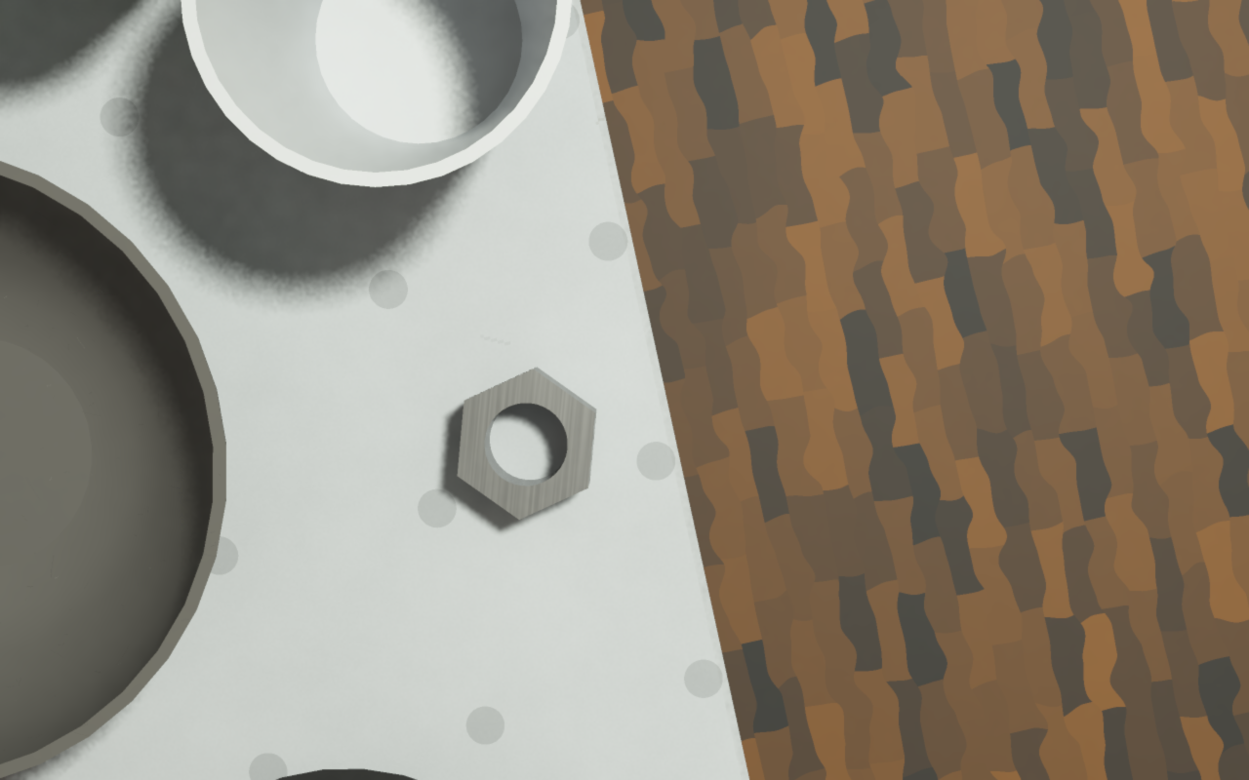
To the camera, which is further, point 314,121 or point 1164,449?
point 1164,449

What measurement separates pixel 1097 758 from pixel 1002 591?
122 millimetres

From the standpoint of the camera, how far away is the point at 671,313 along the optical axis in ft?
4.20

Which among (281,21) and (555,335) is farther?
(555,335)

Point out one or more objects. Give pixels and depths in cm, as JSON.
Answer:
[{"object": "nut", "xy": [507, 486], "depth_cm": 49.6}]

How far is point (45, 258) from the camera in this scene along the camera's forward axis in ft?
1.62

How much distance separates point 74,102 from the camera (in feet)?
1.67

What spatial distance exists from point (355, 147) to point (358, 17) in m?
0.05

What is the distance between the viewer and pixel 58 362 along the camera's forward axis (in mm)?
508

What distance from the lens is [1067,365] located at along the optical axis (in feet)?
4.20

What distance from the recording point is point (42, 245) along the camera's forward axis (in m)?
0.49

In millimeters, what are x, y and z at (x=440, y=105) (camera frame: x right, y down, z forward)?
(-46, -71, 505)

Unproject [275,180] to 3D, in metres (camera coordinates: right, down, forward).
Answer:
(-0.087, -0.052, 0.510)

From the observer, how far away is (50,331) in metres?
0.51

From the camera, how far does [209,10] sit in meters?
0.43

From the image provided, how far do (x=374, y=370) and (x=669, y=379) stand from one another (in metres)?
0.78

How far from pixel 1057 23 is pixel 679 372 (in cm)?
32.1

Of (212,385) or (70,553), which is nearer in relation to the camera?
(212,385)
